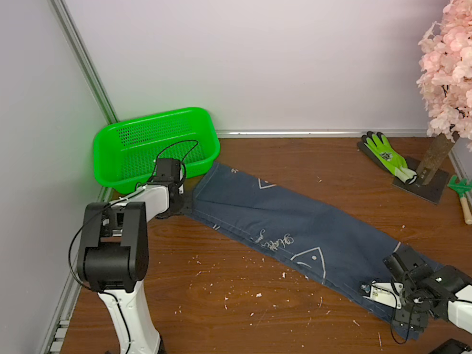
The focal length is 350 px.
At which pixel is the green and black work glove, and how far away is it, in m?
(396, 165), 1.118 m
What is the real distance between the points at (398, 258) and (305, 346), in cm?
31.7
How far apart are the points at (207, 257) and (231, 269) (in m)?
0.076
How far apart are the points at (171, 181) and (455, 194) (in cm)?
84.5
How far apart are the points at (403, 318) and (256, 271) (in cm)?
36.6
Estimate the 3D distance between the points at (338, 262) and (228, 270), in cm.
29.2
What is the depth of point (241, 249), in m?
0.957
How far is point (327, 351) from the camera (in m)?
0.792
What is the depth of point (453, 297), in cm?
56.0
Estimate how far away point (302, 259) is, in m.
0.917
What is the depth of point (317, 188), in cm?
109.0
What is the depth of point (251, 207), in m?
1.036
